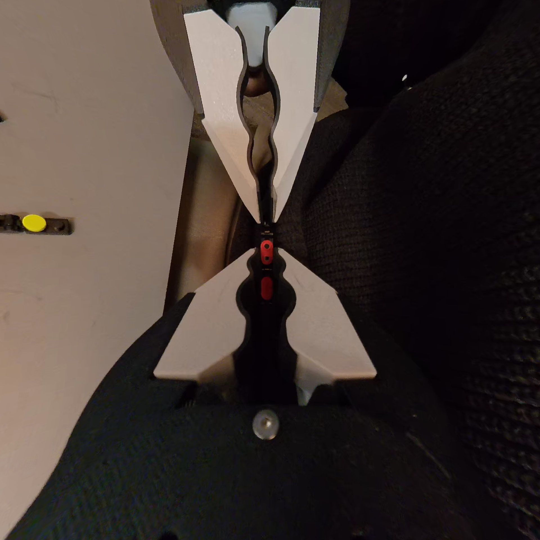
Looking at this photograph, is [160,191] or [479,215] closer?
[479,215]

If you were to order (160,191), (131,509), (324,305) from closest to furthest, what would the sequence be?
(131,509), (324,305), (160,191)

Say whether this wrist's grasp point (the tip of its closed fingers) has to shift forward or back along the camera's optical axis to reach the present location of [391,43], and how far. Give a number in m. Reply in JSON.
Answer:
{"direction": "forward", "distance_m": 0.068}

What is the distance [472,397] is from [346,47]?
30.9cm

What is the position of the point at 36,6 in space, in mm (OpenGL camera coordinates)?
(-142, 160, -138)

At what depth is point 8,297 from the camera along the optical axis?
105 mm

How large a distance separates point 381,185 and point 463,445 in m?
0.144

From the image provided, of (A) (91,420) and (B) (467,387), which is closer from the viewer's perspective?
(A) (91,420)

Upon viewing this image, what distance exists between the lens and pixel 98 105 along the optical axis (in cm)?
14.5

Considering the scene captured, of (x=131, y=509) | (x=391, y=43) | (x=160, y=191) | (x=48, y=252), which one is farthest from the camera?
(x=391, y=43)

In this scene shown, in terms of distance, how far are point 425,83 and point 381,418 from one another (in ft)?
0.659

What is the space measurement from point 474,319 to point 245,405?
13.4 centimetres

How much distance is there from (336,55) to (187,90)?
2.99 inches

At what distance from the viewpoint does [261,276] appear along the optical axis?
0.458 feet

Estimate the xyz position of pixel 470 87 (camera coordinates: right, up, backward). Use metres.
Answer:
(0.105, 0.096, -0.119)

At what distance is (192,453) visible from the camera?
0.046 metres

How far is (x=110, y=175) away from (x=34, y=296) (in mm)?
79

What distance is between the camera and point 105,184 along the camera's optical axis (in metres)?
0.137

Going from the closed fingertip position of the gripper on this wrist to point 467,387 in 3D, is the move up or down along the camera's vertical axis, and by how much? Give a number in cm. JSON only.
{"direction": "down", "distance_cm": 6.1}

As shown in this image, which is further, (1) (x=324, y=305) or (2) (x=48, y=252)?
(2) (x=48, y=252)

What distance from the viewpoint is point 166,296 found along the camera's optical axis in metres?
0.155

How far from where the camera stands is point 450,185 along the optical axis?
11.5 cm

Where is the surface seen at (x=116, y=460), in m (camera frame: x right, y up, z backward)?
(-0.030, -0.038, -0.045)

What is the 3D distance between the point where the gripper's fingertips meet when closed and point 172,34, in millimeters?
115

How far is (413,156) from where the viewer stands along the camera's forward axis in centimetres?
13.9

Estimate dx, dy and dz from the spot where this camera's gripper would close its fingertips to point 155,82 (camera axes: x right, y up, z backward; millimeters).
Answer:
(-86, 127, -18)

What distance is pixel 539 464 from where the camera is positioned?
72 millimetres
